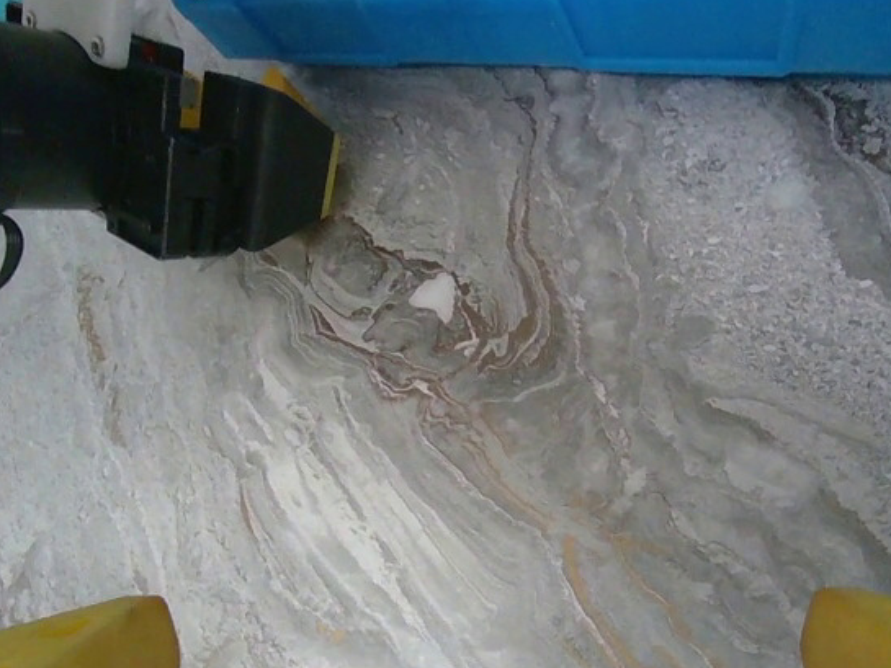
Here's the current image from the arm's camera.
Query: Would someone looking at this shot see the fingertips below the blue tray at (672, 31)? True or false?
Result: True
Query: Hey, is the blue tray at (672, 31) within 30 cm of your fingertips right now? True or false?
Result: True
